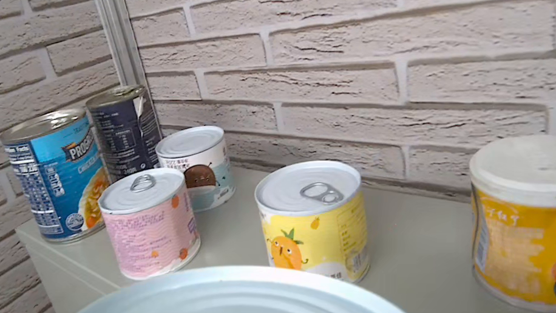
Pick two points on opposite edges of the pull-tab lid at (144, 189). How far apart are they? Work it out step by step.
Actual span ≈ 7.3 cm
Opposite edges: (100, 205), (183, 175)
Apparent span = √((183 − 100)² + (205 − 175)²) = 88 px
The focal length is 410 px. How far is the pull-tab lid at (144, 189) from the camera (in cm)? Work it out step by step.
Depth = focal length × actual span / apparent span = 410 × 7.3 / 88 = 34.0 cm
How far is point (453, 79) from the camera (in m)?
0.42
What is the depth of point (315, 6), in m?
0.48
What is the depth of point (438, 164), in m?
0.47
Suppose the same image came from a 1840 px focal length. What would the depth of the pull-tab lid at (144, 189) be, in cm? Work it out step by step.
Depth = focal length × actual span / apparent span = 1840 × 7.3 / 88 = 152.6 cm
